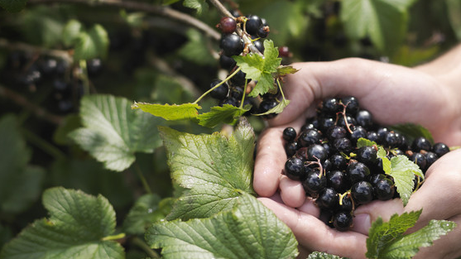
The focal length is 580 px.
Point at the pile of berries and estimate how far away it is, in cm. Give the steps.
Pixel: (348, 161)
Edge pixels: (286, 161), (448, 150)
Size in the image = sqrt((448 - 286)**2 + (161 - 150)**2) = 162 px
True size ~ 11.5 cm
Depth = focal length * true size / size in the image = 580 * 11.5 / 162 = 41.2 cm
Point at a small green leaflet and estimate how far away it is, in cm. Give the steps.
Pixel: (209, 169)
Edge pixels: (167, 217), (249, 125)
Size in the image = sqrt((249 - 167)**2 + (217 - 125)**2) = 123 px
True size ~ 8.3 cm
Depth = focal length * true size / size in the image = 580 * 8.3 / 123 = 39.1 cm
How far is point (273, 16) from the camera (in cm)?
55.0
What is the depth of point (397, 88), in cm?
46.3
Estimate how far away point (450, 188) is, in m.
0.387
